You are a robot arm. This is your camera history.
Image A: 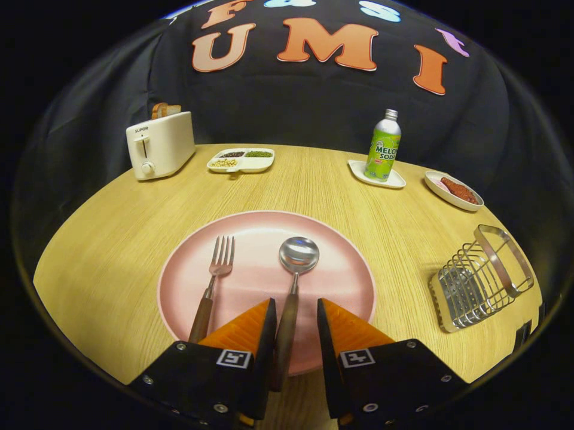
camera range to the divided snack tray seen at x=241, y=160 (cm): 42
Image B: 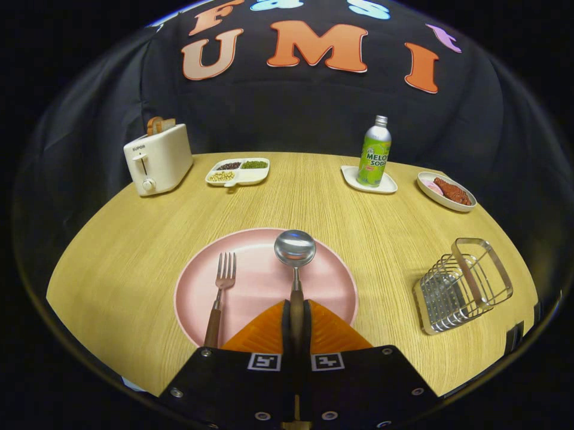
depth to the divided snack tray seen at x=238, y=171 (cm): 46
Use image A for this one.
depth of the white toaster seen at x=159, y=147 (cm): 33
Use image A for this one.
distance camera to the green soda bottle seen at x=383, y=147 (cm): 35
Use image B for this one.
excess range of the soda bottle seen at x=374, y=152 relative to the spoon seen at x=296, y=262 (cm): 20
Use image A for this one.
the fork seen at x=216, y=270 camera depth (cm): 18
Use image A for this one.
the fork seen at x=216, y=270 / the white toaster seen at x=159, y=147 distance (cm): 34
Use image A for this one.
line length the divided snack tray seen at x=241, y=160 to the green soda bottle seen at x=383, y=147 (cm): 31
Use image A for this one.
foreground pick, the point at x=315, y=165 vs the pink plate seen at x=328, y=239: pink plate seen at x=328, y=239
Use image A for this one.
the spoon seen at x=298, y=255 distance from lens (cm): 20
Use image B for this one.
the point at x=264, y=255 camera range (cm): 25
